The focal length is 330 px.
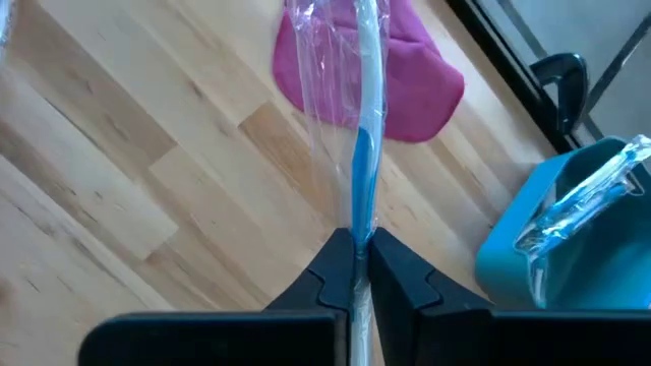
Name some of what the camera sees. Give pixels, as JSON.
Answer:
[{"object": "blue-and-white toothbrush", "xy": [362, 121]}]

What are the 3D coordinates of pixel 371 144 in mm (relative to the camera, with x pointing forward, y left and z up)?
(94, -11, 11)

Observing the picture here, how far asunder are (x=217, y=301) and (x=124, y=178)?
11.7cm

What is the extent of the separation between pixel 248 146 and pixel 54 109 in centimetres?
13.7

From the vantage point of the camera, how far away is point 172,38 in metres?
0.265

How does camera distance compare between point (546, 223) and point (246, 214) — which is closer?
point (246, 214)

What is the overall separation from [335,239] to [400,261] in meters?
0.022

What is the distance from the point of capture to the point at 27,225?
0.723ft

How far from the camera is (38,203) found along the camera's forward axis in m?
0.224

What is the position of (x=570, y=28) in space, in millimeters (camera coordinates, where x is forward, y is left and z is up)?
(1937, -1408, 910)

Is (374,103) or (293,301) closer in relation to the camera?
(293,301)

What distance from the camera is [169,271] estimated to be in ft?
0.814

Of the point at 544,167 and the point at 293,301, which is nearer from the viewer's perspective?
the point at 293,301

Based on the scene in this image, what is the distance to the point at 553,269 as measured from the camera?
379 millimetres

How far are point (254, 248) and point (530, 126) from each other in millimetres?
355

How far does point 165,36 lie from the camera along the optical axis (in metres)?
0.264

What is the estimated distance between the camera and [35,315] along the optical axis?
21.7cm

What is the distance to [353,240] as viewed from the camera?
0.309 ft
